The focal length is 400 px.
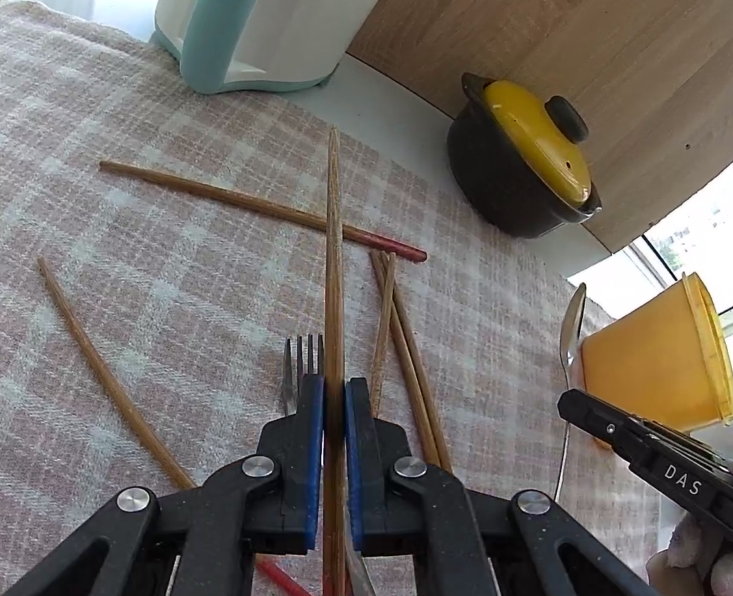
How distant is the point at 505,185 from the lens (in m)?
0.317

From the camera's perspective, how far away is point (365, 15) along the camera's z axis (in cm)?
25.9

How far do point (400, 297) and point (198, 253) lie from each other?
0.126 metres

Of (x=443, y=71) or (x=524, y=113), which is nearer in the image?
(x=524, y=113)

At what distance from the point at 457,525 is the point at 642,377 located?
0.325m

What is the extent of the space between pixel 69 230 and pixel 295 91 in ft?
0.707

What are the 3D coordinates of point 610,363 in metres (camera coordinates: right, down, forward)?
(0.233, 0.063, 0.328)

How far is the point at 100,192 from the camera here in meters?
0.176

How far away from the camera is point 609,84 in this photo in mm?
350

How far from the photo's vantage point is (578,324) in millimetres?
244

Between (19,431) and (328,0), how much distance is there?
0.298m

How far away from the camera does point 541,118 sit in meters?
0.306

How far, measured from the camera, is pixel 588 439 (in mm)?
320

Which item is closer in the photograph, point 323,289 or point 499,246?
point 323,289

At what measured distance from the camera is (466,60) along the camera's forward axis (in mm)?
367

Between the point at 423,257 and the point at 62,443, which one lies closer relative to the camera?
the point at 62,443

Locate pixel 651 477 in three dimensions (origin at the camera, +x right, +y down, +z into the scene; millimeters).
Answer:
(125, 77, 128)

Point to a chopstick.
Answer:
(333, 293)
